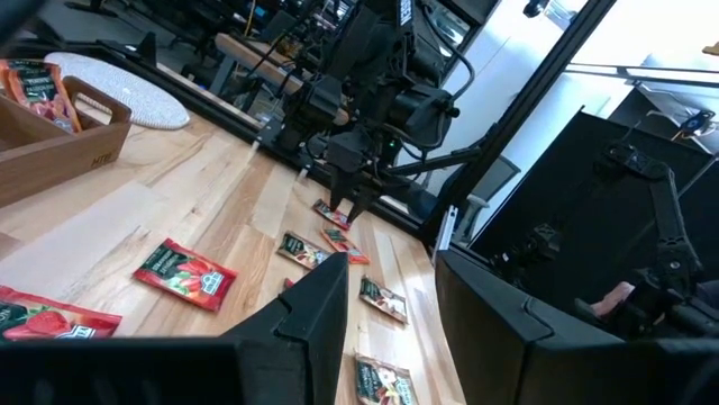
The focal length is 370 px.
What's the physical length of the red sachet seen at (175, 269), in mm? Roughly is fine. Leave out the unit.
75
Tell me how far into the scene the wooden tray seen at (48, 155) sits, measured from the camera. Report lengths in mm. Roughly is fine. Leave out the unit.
300
